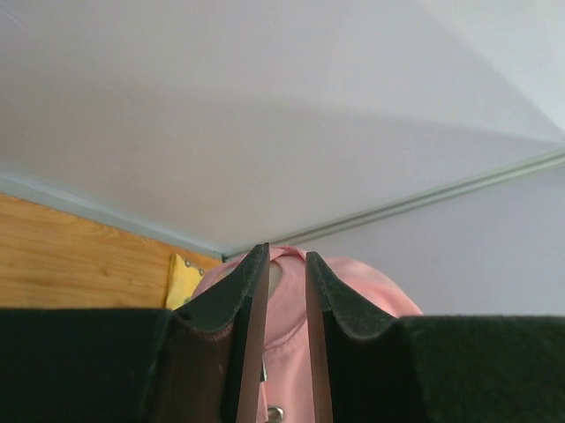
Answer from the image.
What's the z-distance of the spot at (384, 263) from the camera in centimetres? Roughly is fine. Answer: 87cm
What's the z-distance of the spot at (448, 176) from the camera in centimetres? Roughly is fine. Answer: 81cm
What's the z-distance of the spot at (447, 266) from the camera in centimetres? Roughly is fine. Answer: 81cm
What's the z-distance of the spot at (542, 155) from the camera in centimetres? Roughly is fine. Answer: 78cm
